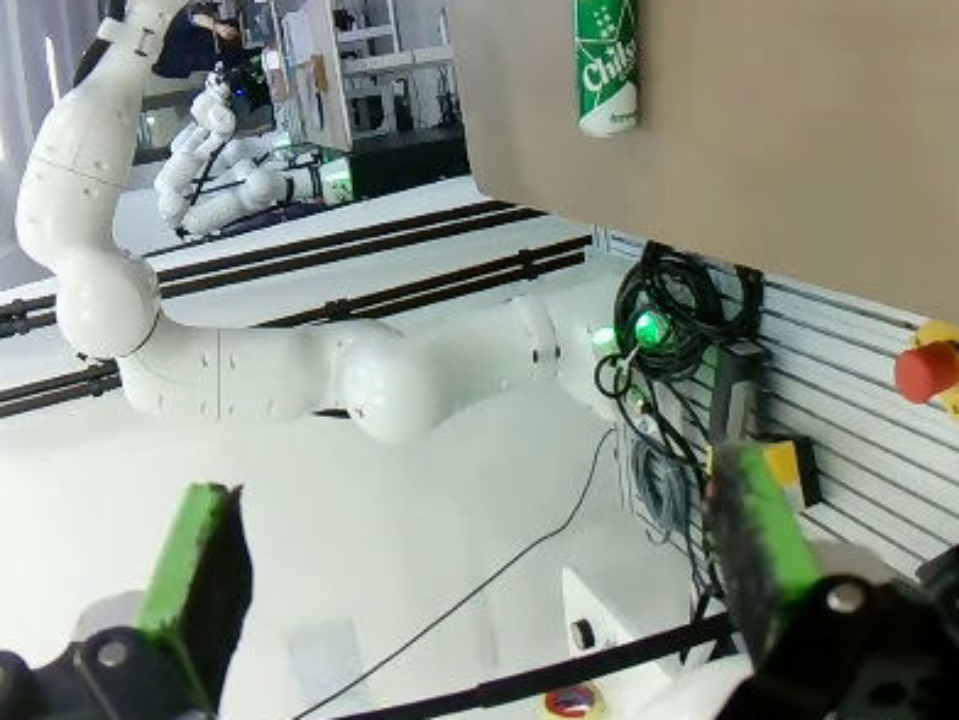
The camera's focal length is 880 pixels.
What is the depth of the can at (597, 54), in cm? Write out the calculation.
True size: about 5.1 cm
Edges: (576, 55), (638, 53)
Size in pixels = sqrt((638 - 576)^2 + (55 - 53)^2) = 62 px
Distance from the camera = focal length * true size / size in pixels = 880 * 5.1 / 62 = 72.4 cm
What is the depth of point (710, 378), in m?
0.942
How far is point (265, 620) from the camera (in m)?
1.878
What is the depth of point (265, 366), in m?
0.973
